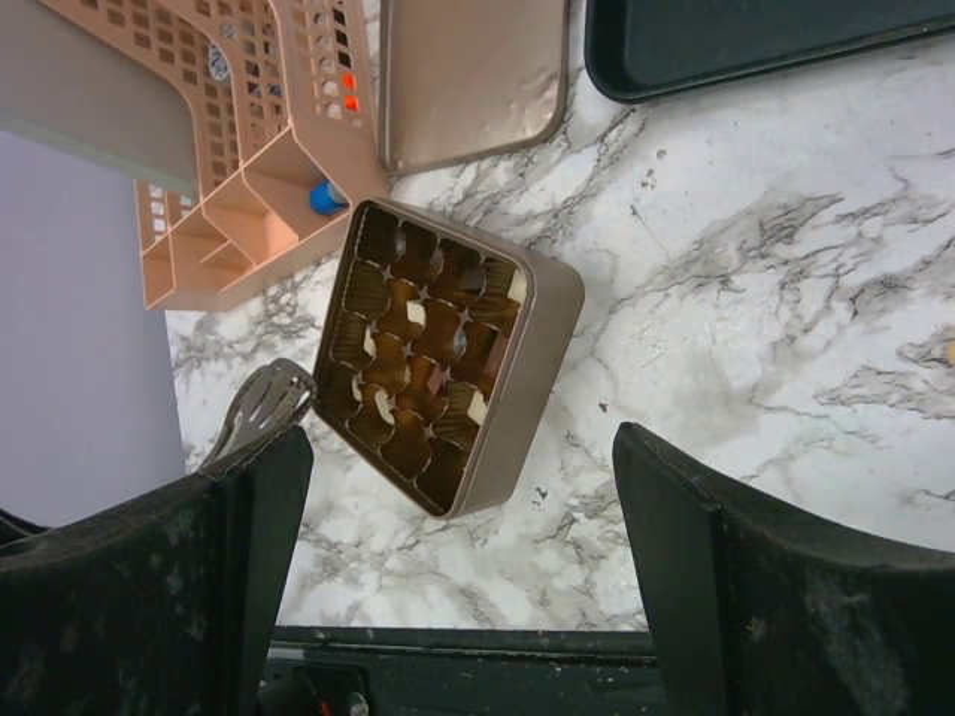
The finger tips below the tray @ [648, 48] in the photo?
Yes
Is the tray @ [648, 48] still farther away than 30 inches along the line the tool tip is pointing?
No
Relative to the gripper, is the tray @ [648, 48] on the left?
No
